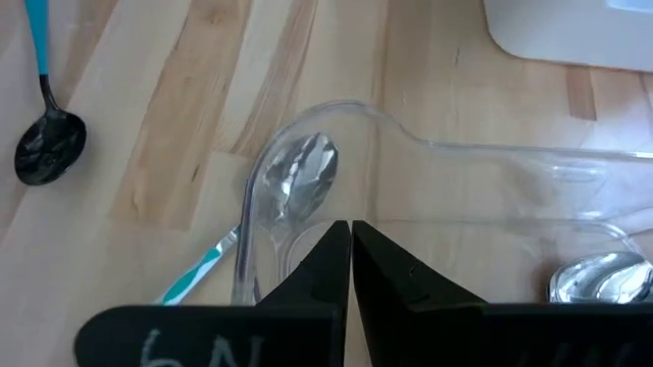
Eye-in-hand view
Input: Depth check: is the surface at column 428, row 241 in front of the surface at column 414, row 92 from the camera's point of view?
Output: Yes
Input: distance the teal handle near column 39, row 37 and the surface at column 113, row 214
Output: 127 millimetres
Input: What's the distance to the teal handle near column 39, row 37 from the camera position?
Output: 202 millimetres or so.
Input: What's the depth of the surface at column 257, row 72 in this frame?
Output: I'd say 216 millimetres.
